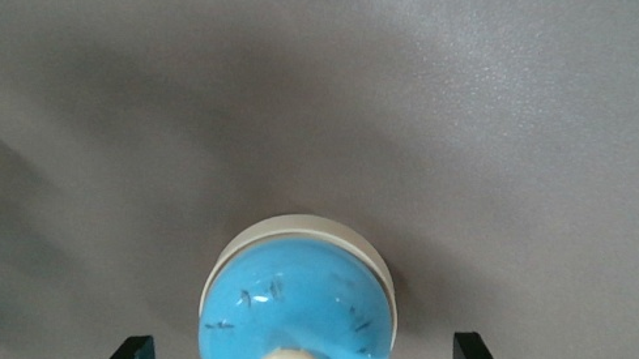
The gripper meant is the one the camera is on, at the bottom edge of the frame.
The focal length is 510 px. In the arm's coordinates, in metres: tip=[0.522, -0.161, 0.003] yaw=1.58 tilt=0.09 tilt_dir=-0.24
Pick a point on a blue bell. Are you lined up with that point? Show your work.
Blue bell: at (295, 346)
Spot straight below the gripper: (304, 342)
Gap right in the image ~ 0.000 m
Gap up in the image ~ 0.014 m
Image right, in the arm's axes = (cos(yaw), sin(yaw)) = (cos(1.58), sin(1.58)) = (-0.009, 1.000)
Image up, in the arm's axes = (-sin(yaw), cos(yaw)) = (-1.000, -0.009)
Move = gap right * image right + gap up * image up = 0.000 * (-0.009, 1.000) + 0.014 * (-1.000, -0.009) = (-0.014, 0.000) m
Target = tip + move = (0.522, -0.161) + (-0.014, 0.000) = (0.508, -0.161) m
Length of the move = sqrt((-0.014)**2 + 0.000**2) = 0.014 m
Lined up (within 0.02 m)? 0.014 < 0.02, so yes
